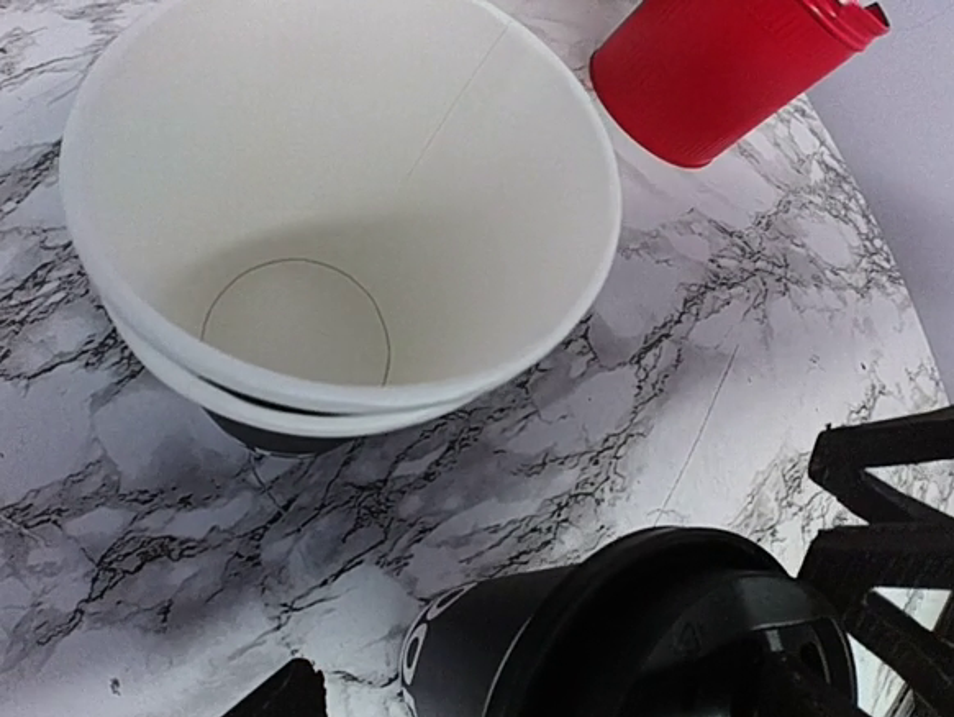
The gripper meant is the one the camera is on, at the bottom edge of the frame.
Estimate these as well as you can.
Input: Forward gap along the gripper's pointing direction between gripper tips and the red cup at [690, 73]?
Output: The gripper's remaining advance to be level with the red cup at [690, 73] is 0.243 meters.
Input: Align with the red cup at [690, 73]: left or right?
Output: For alignment with the red cup at [690, 73], the direction of travel is right.
